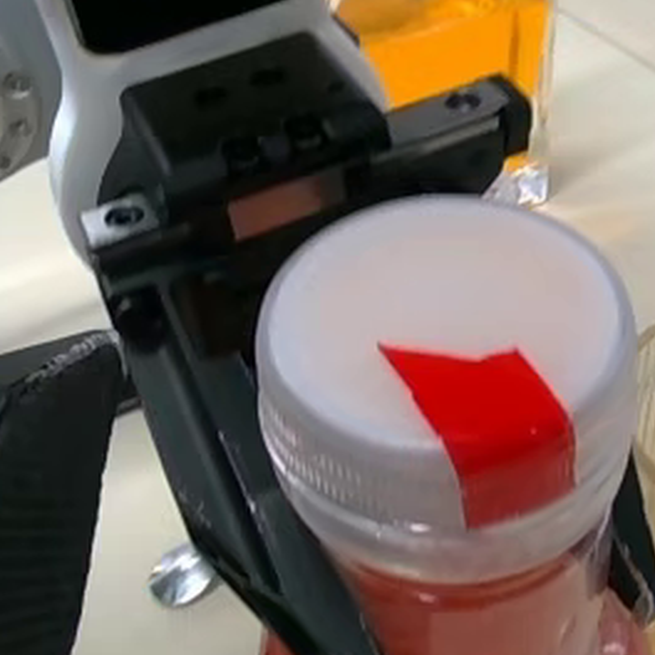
**Question:** If y grows downward from the top of the photo, does the white cap located at (445, 276) have a smaller y than the juice bottle located at (445, 408)?
**Answer:** Yes.

**Question:** Suppose the photo is turned upside down. Does the white cap located at (445, 276) end up nearer the top than the juice bottle located at (445, 408)?
**Answer:** No.

